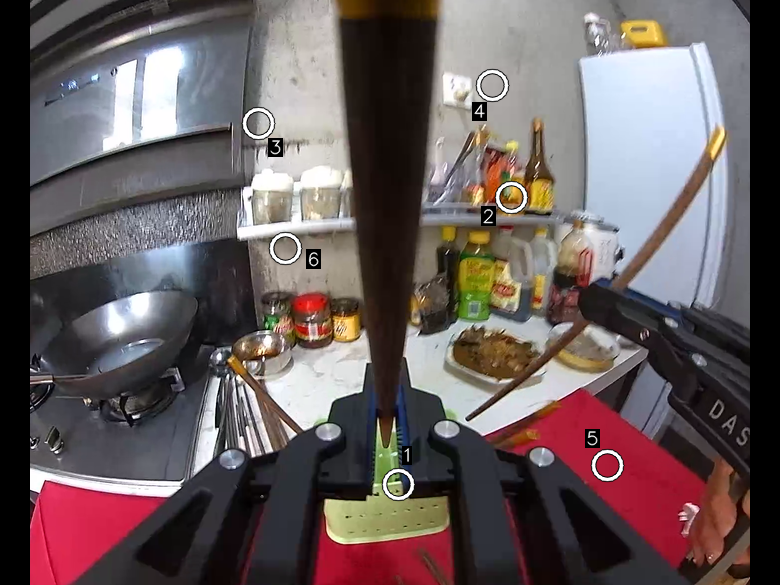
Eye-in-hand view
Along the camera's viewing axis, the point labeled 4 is 68.9 cm out.
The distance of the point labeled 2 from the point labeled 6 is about 55.7 cm.
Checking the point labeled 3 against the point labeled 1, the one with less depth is the point labeled 1.
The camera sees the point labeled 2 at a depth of 70.2 cm.
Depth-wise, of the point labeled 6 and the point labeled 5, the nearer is the point labeled 5.
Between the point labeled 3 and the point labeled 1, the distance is 67.9 cm.
